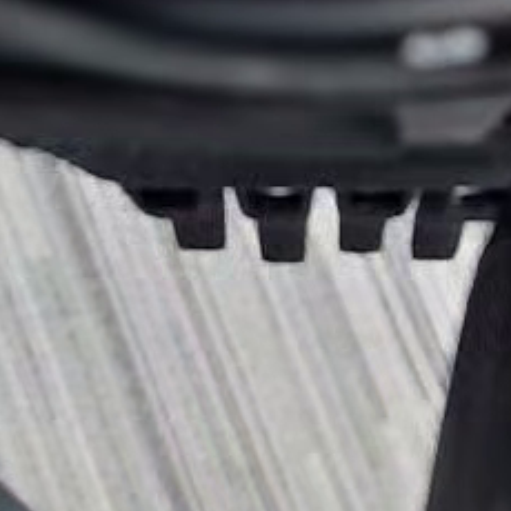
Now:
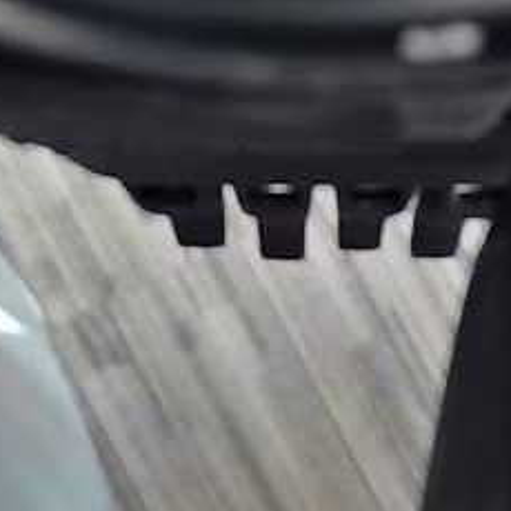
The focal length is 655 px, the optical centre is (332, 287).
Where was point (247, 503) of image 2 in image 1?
out of view
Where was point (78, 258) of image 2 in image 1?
out of view
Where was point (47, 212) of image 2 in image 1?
out of view
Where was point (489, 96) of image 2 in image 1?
on the gripper
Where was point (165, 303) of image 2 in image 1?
out of view
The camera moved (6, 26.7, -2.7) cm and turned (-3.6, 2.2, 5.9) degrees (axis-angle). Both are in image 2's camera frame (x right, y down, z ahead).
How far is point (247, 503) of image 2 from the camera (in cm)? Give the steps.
Same point in image 1: out of view, so can't triangulate
Depth ≈ 56.3 cm
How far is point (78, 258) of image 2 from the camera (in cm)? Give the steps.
Same point in image 1: out of view, so can't triangulate
Depth ≈ 54.5 cm
